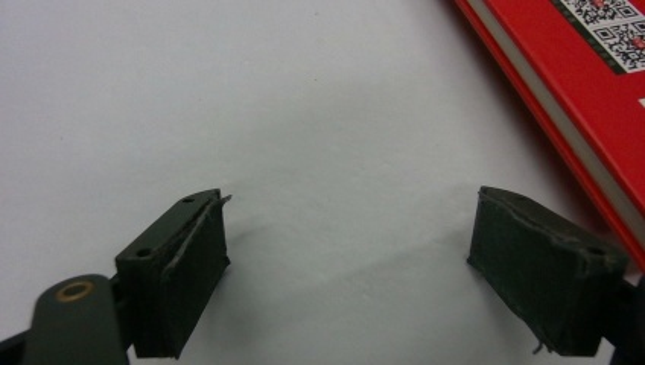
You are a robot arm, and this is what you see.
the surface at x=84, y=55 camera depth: 5.6 inches
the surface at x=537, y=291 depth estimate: 2.7 inches
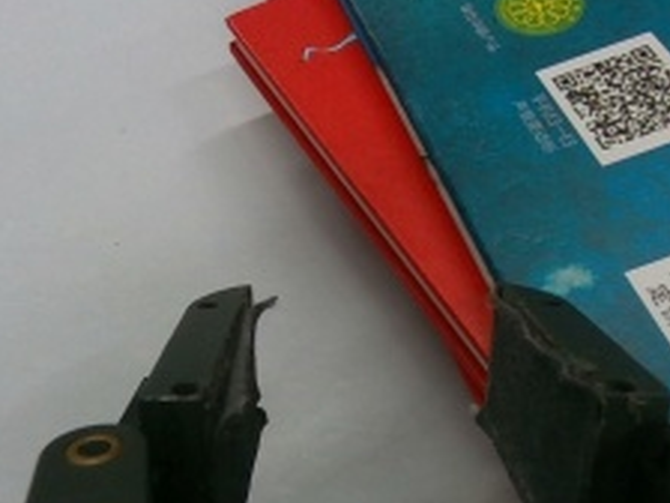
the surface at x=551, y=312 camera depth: 3.2 inches
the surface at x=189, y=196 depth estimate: 7.0 inches
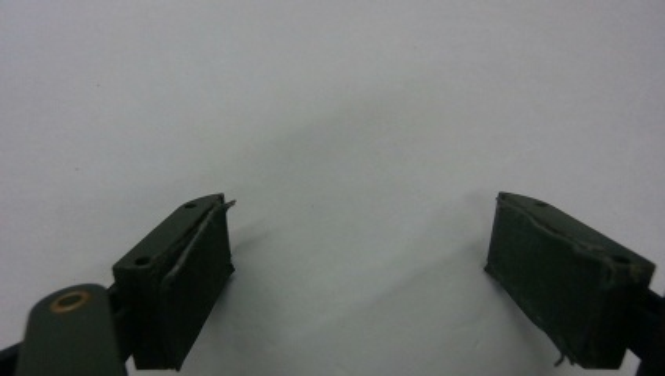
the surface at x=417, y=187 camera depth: 4.6 inches
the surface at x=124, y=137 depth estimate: 4.9 inches
